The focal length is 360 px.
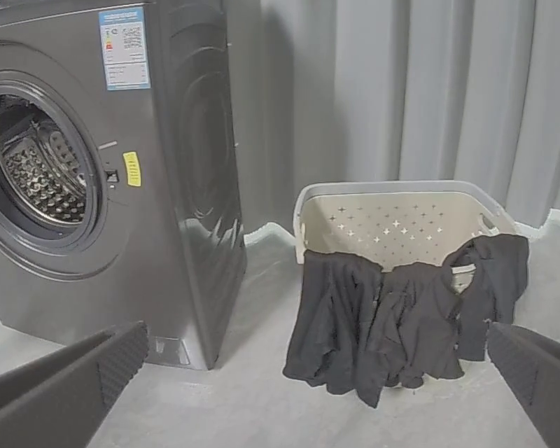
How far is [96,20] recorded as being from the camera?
0.42 metres

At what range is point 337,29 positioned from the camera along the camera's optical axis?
0.92 metres

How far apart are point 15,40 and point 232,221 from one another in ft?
1.97

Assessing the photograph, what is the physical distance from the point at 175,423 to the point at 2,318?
0.56 metres

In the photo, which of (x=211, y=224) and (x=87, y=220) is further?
(x=211, y=224)

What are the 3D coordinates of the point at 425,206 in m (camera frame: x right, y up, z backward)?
(0.316, 0.032, -0.758)

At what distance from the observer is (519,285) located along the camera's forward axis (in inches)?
19.85

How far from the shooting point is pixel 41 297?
74.1 cm

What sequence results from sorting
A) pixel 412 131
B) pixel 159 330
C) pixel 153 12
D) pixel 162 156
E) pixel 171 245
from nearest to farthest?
pixel 153 12 < pixel 162 156 < pixel 171 245 < pixel 159 330 < pixel 412 131

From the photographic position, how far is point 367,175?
3.555 ft

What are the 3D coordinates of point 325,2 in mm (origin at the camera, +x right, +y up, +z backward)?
(119, 591, -852)

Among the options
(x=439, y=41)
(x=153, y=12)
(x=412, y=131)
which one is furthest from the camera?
(x=412, y=131)

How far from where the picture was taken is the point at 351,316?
0.55 meters

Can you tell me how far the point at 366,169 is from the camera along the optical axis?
3.532ft

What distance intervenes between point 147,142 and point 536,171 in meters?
1.14

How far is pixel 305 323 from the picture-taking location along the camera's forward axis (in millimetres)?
592

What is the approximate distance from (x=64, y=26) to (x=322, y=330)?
58.6cm

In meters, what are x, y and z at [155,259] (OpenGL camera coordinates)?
(-0.213, -0.065, -0.621)

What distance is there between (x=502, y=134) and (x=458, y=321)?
685mm

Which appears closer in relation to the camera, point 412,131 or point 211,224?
point 211,224

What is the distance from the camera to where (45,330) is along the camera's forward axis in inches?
32.00

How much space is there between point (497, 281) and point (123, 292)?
2.114 feet

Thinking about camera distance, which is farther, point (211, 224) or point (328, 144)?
point (328, 144)
